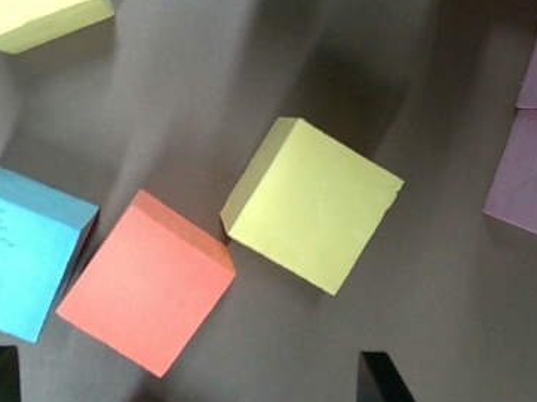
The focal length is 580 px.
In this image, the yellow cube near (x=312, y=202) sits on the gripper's right.
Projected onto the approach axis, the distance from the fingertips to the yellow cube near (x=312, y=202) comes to 11 cm.
